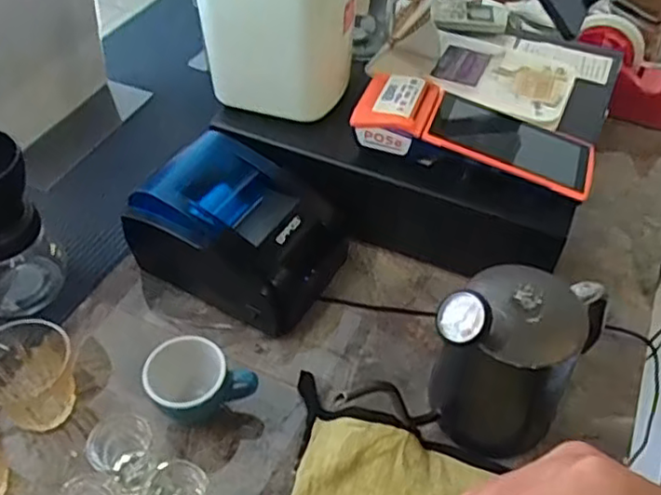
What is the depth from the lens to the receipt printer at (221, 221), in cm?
61.5
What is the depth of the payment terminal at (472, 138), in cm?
59.5
